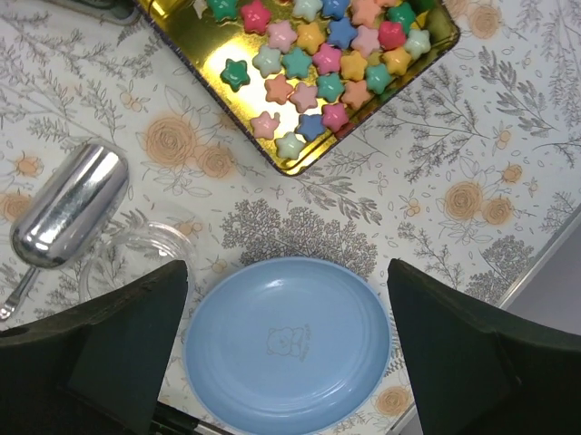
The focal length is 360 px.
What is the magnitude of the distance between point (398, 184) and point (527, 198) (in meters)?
0.141

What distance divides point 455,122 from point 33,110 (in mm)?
362

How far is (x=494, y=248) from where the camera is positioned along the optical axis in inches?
14.51

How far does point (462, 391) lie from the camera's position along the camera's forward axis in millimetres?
84

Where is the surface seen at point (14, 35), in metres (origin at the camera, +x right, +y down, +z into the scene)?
(-0.210, -0.141, 0.268)

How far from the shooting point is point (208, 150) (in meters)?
0.308

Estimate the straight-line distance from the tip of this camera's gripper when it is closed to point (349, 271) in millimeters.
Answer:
183

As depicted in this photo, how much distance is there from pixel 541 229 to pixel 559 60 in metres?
0.164

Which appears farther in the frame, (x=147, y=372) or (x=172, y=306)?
(x=172, y=306)

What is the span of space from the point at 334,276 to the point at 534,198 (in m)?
0.221

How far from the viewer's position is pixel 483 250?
1.204ft

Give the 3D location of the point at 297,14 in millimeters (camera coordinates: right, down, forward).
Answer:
(5, -161, 275)

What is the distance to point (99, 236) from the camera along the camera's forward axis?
1.030 ft

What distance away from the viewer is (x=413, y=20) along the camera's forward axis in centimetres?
28.5

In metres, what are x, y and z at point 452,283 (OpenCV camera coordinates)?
(0.170, 0.065, 0.373)

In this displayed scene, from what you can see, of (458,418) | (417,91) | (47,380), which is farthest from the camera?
(417,91)

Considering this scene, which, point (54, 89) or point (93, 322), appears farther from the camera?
point (54, 89)

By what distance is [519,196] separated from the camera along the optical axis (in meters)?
0.356

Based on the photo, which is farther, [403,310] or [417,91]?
[417,91]

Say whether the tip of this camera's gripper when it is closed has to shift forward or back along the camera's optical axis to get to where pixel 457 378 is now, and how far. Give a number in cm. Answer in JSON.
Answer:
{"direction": "back", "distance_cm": 6.2}

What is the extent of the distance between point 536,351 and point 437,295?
0.042 meters

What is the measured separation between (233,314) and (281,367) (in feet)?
0.262

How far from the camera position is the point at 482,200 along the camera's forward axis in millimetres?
352

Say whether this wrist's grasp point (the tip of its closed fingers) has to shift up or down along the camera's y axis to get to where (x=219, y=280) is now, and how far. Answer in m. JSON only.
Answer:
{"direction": "down", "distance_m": 0.037}

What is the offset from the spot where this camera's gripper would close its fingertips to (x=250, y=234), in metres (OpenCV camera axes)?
(-0.036, -0.007, 0.182)

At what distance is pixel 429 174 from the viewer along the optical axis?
33.8 cm

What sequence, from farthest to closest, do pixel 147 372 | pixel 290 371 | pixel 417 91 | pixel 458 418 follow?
pixel 290 371 → pixel 417 91 → pixel 147 372 → pixel 458 418
